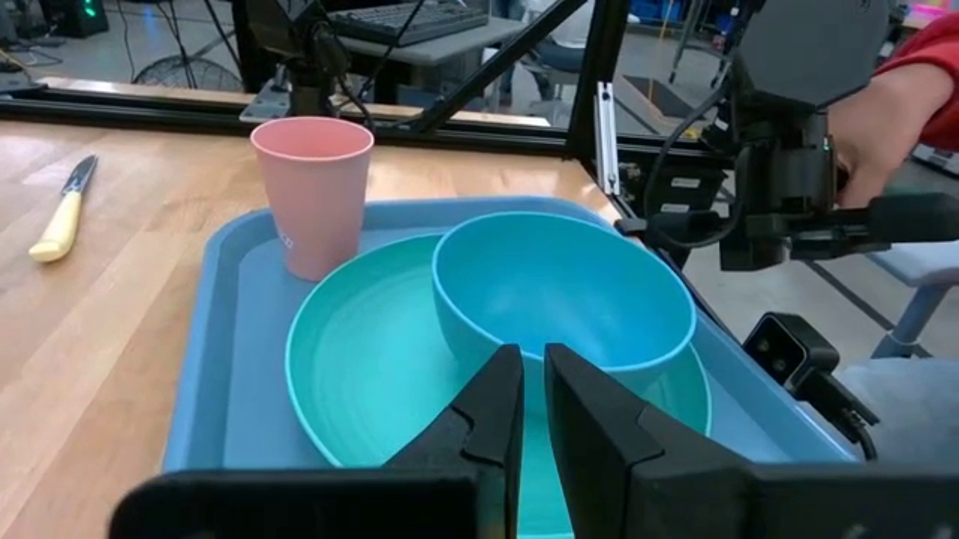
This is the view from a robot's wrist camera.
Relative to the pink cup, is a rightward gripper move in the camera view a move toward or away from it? away from
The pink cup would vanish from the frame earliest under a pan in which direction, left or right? right
